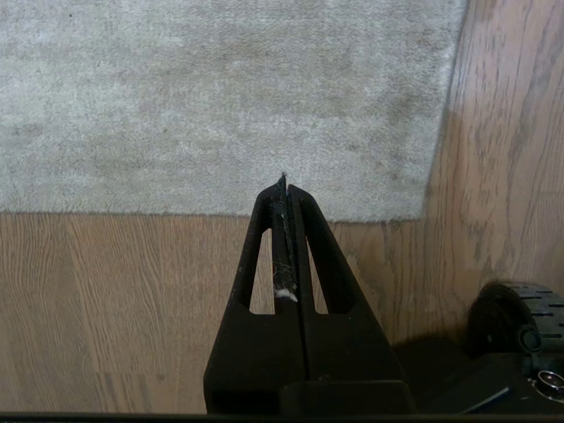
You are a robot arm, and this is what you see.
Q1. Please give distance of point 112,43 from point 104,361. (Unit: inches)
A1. 19.3

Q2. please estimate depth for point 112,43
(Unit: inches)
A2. 16.7

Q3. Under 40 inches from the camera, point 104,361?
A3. yes

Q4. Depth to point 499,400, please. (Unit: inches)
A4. 13.7

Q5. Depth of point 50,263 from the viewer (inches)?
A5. 20.9

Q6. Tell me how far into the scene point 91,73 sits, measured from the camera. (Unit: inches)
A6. 17.1

